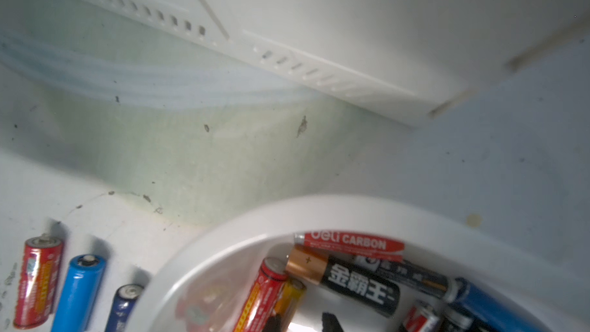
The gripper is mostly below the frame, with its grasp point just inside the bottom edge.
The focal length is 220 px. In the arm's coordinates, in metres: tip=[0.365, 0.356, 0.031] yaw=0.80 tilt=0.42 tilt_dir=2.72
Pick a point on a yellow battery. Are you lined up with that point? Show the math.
Yellow battery: pixel (290, 301)
Going straight down, the gripper lands at: (297, 313)
Offset right in the image ≈ -0.003 m
Offset up in the image ≈ 0.006 m
Image right, in the arm's axes = (cos(yaw), sin(yaw)) = (cos(0.80), sin(0.80)) = (0.697, 0.717)
Image up, in the arm's axes = (-sin(yaw), cos(yaw)) = (-0.717, 0.697)
Move = offset right * image right + offset up * image up = -0.003 * (0.697, 0.717) + 0.006 * (-0.717, 0.697) = (-0.006, 0.002) m
Target = tip + move = (0.365, 0.356) + (-0.006, 0.002) = (0.359, 0.358) m
Length of the move = sqrt((-0.006)^2 + 0.002^2) = 0.006 m
Lined up (within 0.02 m)? 0.006 < 0.02, so yes
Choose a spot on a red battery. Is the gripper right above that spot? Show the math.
Red battery: pixel (256, 311)
Going straight down, the gripper lands at: (297, 313)
Offset right in the image ≈ -0.017 m
Offset up in the image ≈ 0.003 m
Image right, in the arm's axes = (cos(yaw), sin(yaw)) = (cos(0.80), sin(0.80)) = (0.697, 0.717)
Image up, in the arm's axes = (-sin(yaw), cos(yaw)) = (-0.717, 0.697)
Move = offset right * image right + offset up * image up = -0.017 * (0.697, 0.717) + 0.003 * (-0.717, 0.697) = (-0.014, -0.010) m
Target = tip + move = (0.365, 0.356) + (-0.014, -0.010) = (0.351, 0.346) m
Length of the move = sqrt((-0.014)^2 + (-0.010)^2) = 0.017 m
Lined up (within 0.02 m)? 0.017 < 0.02, so yes
